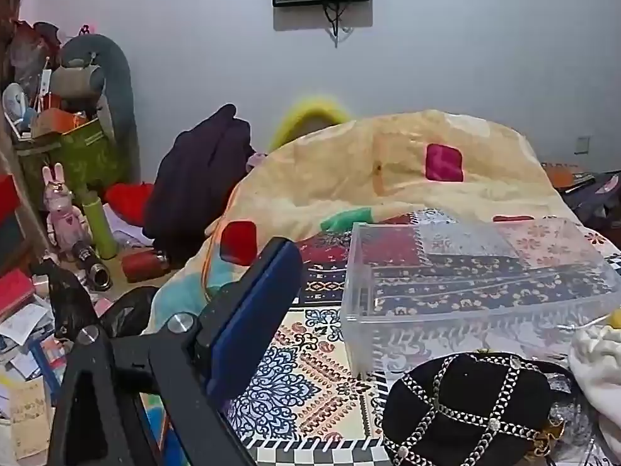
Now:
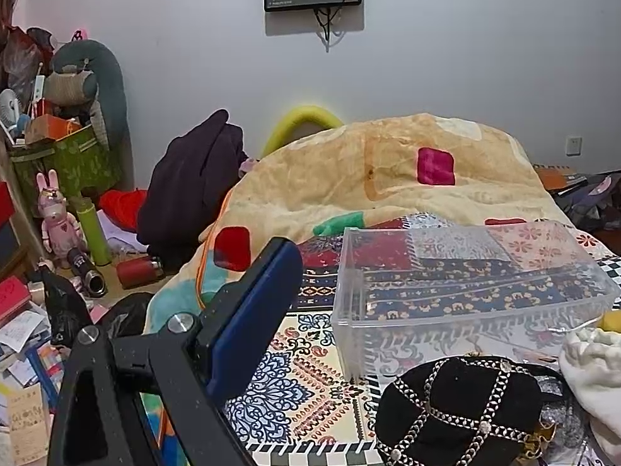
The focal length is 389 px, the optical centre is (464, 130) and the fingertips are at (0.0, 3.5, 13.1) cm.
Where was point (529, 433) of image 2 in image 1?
[538, 431]
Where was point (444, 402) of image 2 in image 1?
[452, 399]
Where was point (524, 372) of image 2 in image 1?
[533, 369]
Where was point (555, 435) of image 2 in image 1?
[563, 433]
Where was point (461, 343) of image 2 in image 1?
[469, 340]
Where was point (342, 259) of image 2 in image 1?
[350, 254]
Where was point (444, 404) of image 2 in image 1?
[452, 401]
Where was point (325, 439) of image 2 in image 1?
[331, 435]
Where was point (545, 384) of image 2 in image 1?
[554, 382]
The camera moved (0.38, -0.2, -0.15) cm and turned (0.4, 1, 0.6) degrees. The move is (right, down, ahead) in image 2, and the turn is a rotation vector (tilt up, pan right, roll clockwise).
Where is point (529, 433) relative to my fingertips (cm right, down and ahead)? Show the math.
Same point in image 1: (538, 431)
Lens distortion: too large to triangulate
Depth by eye ≈ 18.9 cm
Right of the camera ≈ 4.2 cm
Down from the camera ≈ 19.3 cm
From the fingertips = (right, down, depth) - fingertips = (4.2, 19.3, 18.9) - (0.0, 3.5, 13.1) = (4.2, 15.8, 5.8) cm
Is that point where the fingertips would close? no
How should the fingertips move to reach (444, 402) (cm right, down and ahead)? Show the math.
Same point in image 1: (452, 399)
Lens distortion: too large to triangulate
Depth by eye ≈ 20.9 cm
Right of the camera ≈ -1.3 cm
Down from the camera ≈ 17.9 cm
From the fingertips = (right, down, depth) - fingertips = (-1.3, 17.9, 20.9) - (0.0, 3.5, 13.1) = (-1.3, 14.4, 7.8) cm
Is that point where the fingertips would close? no
